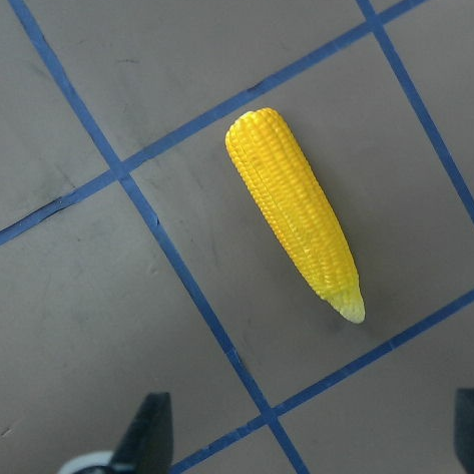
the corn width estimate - 5 centimetres
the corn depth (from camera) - 34 centimetres
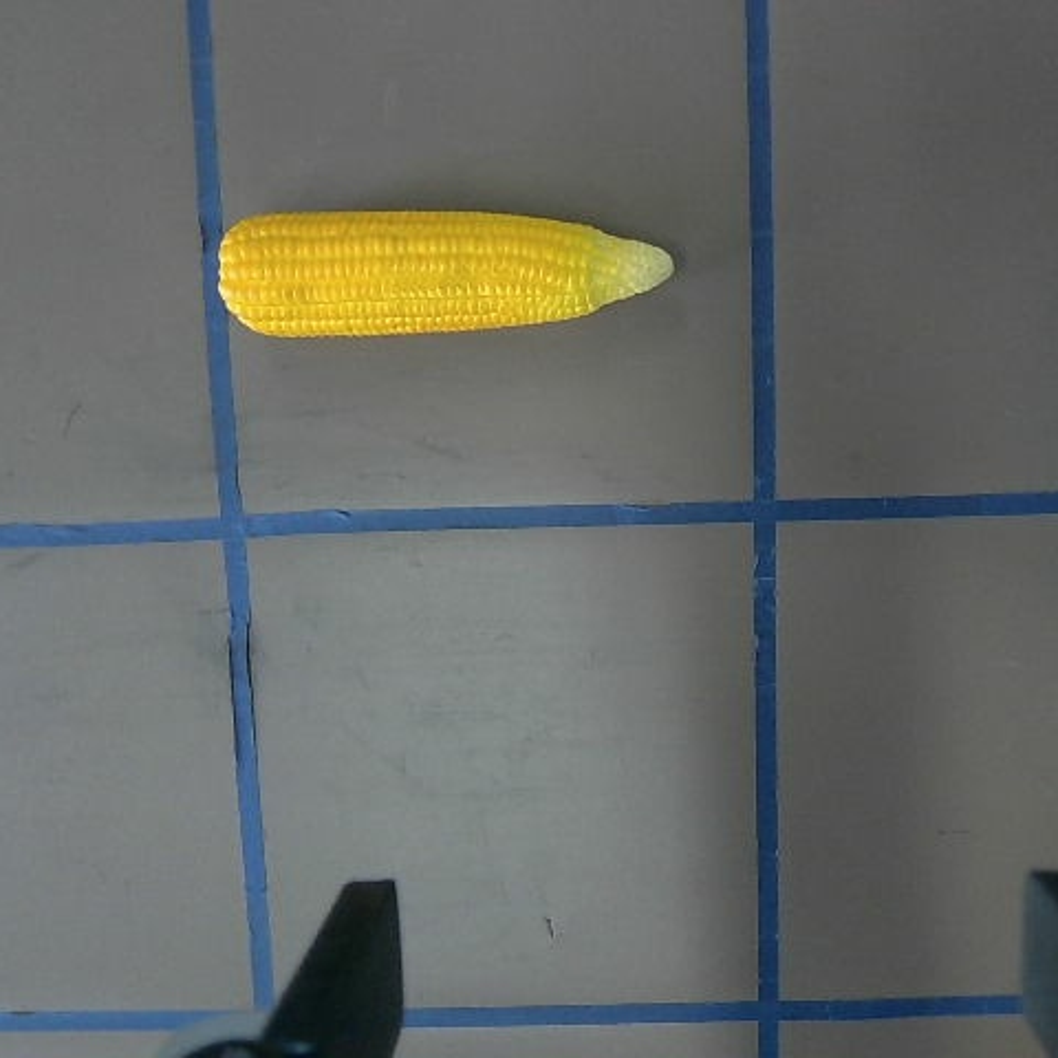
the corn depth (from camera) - 41 centimetres
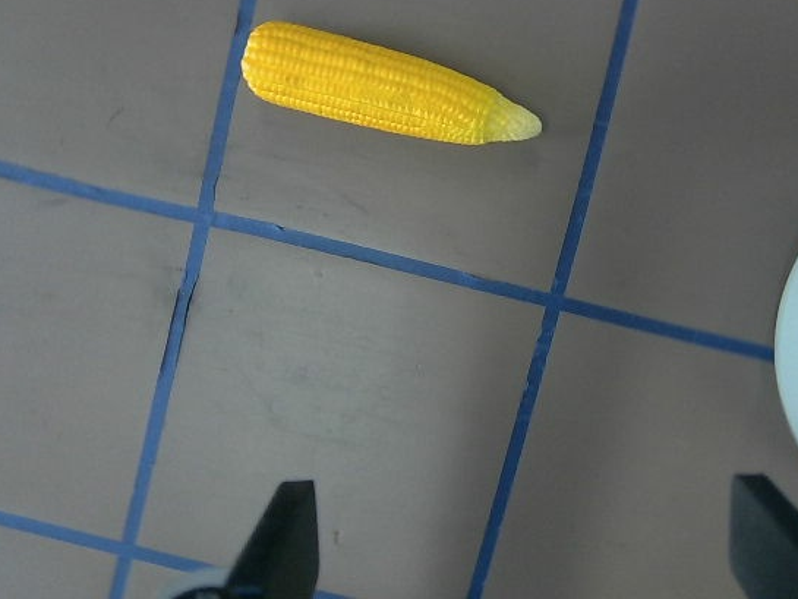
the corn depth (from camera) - 40 centimetres
